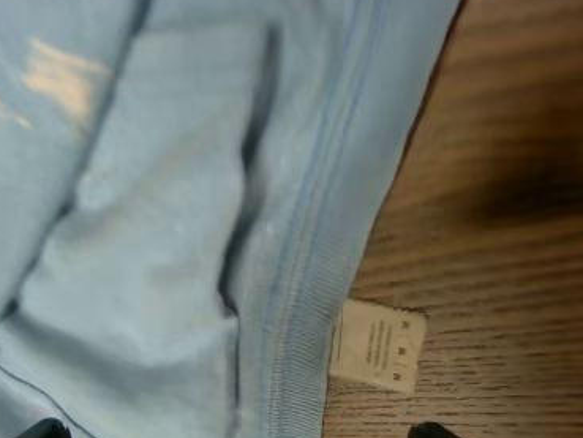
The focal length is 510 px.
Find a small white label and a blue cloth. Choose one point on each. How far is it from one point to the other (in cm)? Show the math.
Small white label: pixel (376, 331), depth ≈ 14.8 cm
Blue cloth: pixel (103, 149), depth ≈ 15.9 cm
Gap across the image ≈ 9.8 cm
Depth gap = 15.9 − 14.8 = 1.1 cm
Total distance = √(gap across the image² + depth gap²) = √(9.8² + 1.1²) = 9.9 cm
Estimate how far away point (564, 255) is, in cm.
12.3
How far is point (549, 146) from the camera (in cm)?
11.6
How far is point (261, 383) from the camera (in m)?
0.166
